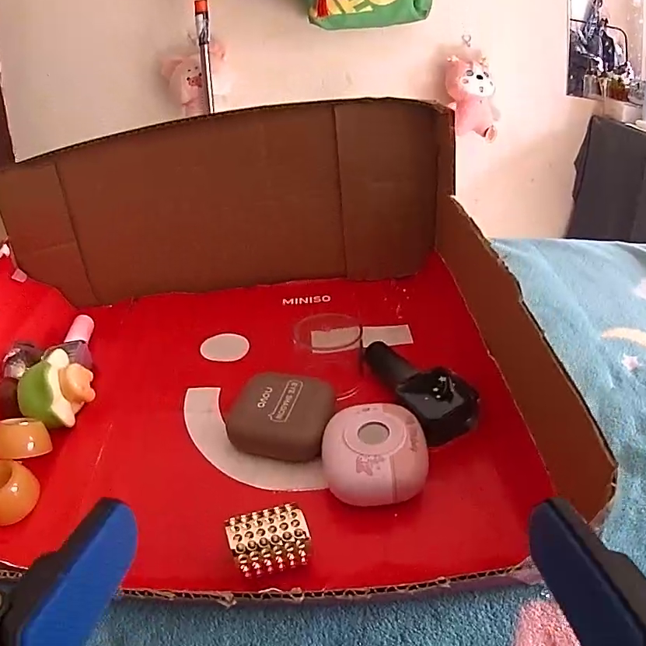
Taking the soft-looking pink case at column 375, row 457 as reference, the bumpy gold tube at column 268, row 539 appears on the left side in the photo.
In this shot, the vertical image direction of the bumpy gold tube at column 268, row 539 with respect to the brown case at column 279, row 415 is down.
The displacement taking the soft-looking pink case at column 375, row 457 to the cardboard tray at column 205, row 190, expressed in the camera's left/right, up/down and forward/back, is 11 cm left, 16 cm up and 12 cm forward.
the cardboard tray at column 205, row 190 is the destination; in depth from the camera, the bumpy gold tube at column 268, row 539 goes farther
